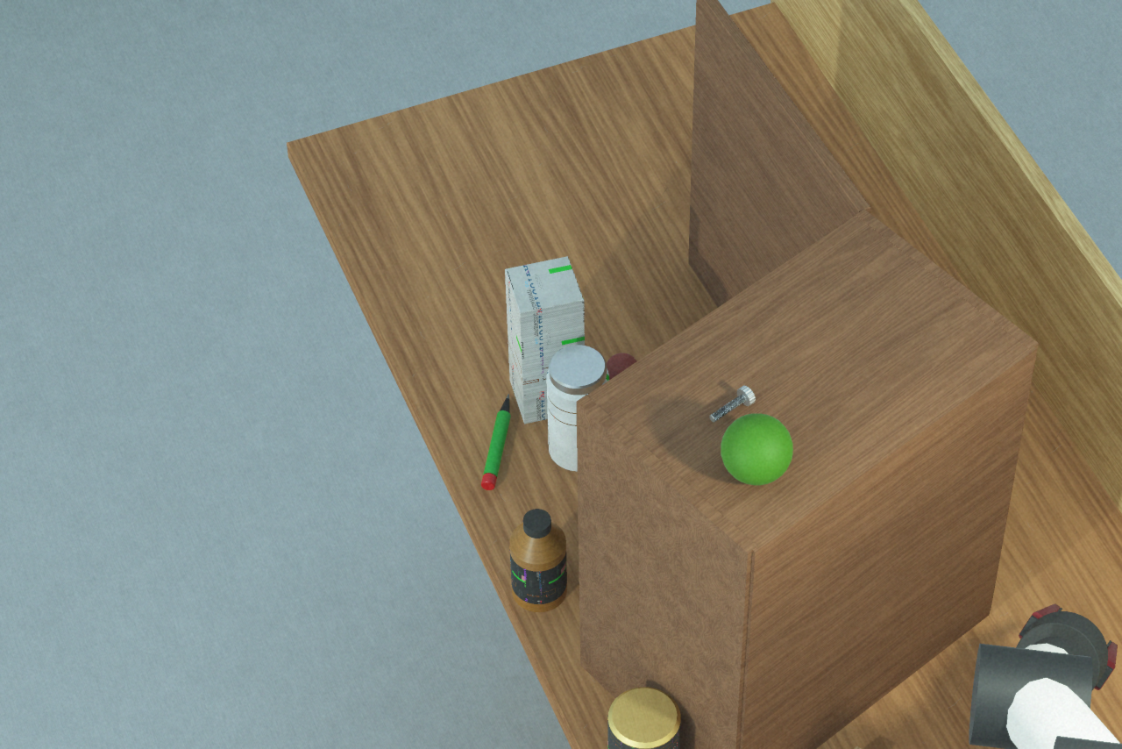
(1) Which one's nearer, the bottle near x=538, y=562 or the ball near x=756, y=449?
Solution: the ball
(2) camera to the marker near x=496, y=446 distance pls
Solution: about 10.3 ft
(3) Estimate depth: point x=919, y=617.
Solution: about 9.4 ft
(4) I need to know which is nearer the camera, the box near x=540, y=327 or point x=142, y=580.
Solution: the box near x=540, y=327
